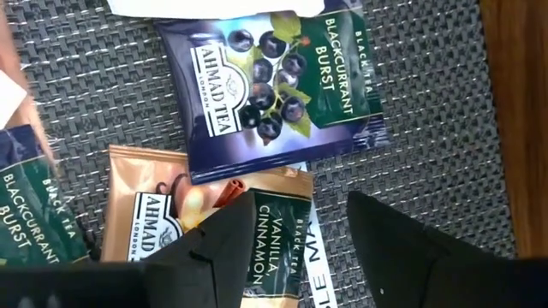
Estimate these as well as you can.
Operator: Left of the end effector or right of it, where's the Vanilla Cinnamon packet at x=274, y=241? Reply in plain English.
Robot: In the photo, the Vanilla Cinnamon packet at x=274, y=241 is found to the left of the gripper.
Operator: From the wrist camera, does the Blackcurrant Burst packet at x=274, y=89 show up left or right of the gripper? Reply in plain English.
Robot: To grasp the Blackcurrant Burst packet at x=274, y=89, the jaws have to slide left.
